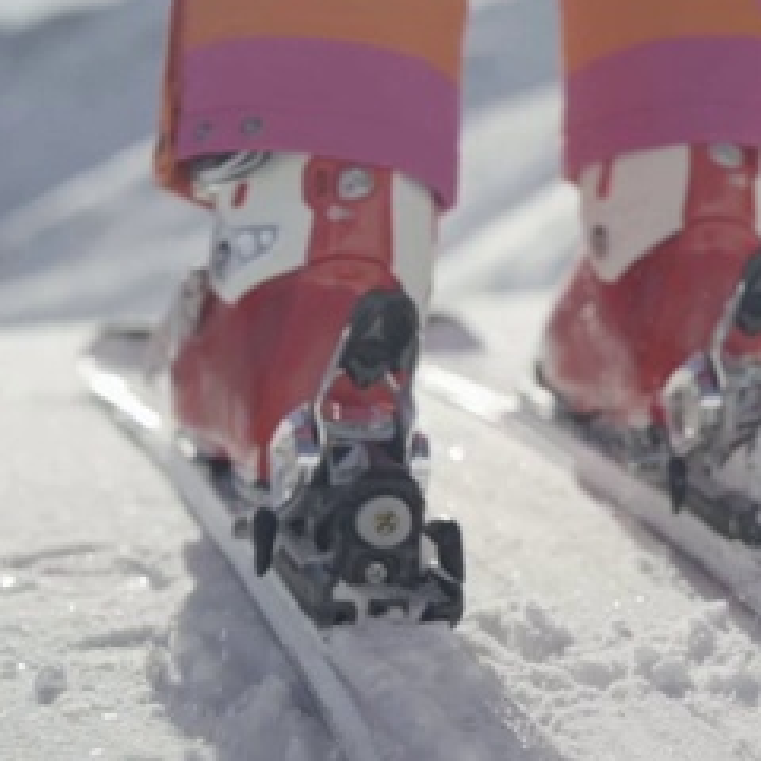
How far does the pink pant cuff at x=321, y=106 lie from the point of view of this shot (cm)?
100 centimetres.
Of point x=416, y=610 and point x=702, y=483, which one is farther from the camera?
Point x=702, y=483.
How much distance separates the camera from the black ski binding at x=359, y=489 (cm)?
91 centimetres.
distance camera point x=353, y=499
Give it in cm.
91 centimetres.
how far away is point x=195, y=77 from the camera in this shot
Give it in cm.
102 centimetres.
